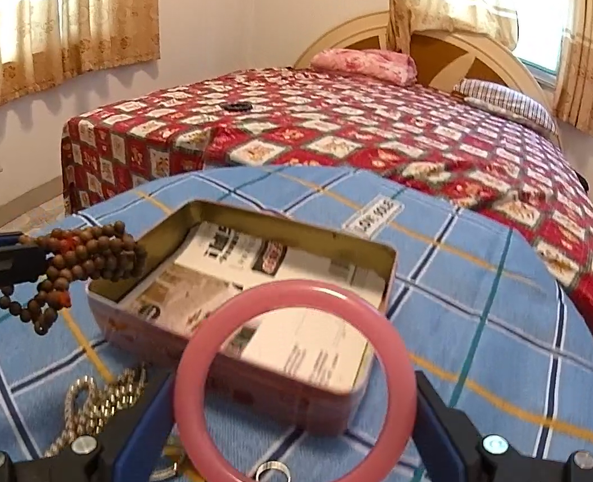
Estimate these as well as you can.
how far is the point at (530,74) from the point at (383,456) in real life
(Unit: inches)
Roughly 93.8 in.
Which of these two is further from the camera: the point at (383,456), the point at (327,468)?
The point at (327,468).
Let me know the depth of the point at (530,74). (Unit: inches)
Roughly 63.2 in.
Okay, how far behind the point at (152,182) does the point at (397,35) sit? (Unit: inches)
Roughly 59.7 in.
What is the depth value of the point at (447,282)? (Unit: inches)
Roughly 12.0 in.
